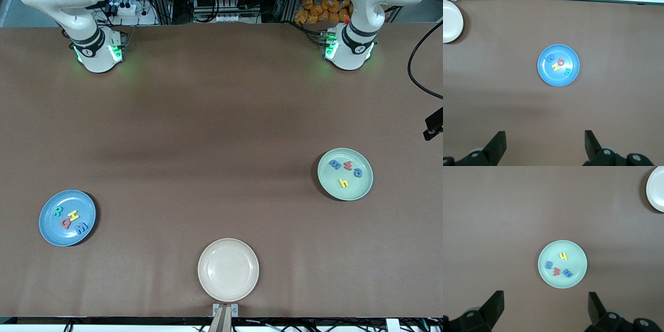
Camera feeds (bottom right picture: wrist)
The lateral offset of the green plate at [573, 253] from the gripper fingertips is 0.086 meters to the right.
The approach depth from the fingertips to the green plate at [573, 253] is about 0.439 meters.
